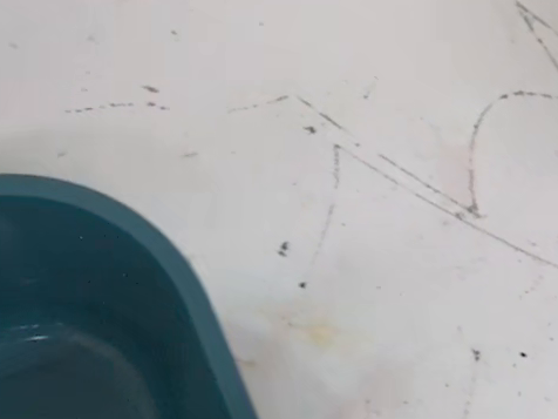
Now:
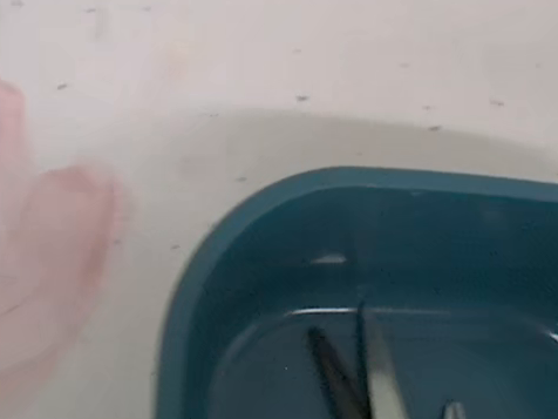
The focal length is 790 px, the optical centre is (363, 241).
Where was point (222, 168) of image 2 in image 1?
out of view
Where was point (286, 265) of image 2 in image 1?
out of view
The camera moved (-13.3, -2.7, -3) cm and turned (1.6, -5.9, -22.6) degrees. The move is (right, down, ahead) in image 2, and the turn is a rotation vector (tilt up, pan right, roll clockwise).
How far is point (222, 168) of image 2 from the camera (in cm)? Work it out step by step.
Match in image 1: out of view, so can't triangulate
Estimated depth ≈ 26.9 cm
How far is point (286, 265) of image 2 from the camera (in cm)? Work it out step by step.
Match in image 1: out of view, so can't triangulate
Estimated depth ≈ 23.3 cm
